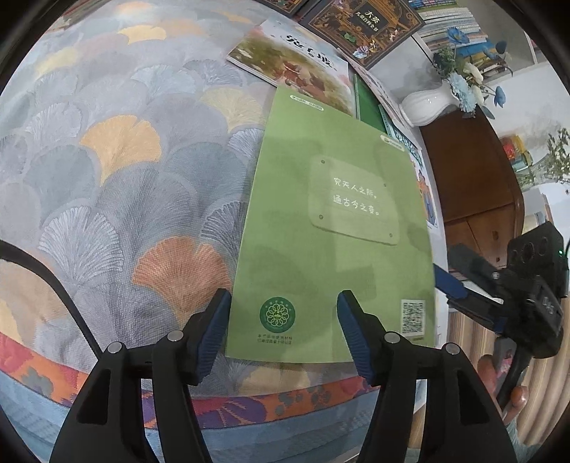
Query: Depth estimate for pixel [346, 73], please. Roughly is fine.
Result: The camera depth at pixel [346, 73] is 0.29 meters.
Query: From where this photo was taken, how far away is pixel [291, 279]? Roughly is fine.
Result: Relative to the camera, pixel [291, 279] sits at a depth of 0.13 meters.
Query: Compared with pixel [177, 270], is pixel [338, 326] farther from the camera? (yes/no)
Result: yes
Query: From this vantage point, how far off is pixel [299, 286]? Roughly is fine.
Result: Pixel [299, 286] has a depth from the camera of 0.13 meters.
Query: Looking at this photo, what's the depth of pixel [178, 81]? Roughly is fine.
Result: In camera coordinates, pixel [178, 81] has a depth of 0.13 meters.
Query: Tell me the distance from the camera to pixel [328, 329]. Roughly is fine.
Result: The z-distance from the camera to pixel [328, 329] is 0.13 meters.
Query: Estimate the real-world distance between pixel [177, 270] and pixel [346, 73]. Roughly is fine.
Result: In the real scene, pixel [177, 270] and pixel [346, 73] are separated by 0.39 meters, point to point.
